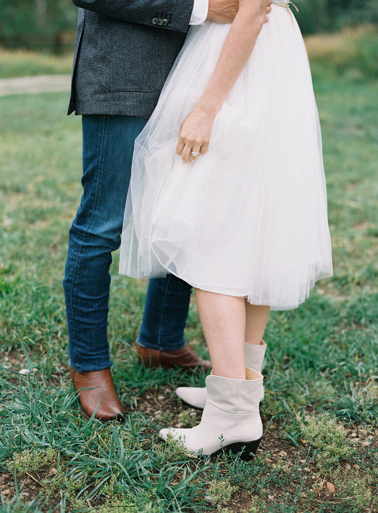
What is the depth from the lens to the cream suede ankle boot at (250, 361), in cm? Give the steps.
Opposite edges: (182, 399), (263, 389)
Physical size parallel to the image plane ≈ 27.7 cm
Size in pixels = sqrt((263 - 182)^2 + (399 - 389)^2) = 82 px
Focal length ≈ 450 px
Depth = focal length * physical size / size in pixels = 450 * 27.7 / 82 = 152.0 cm
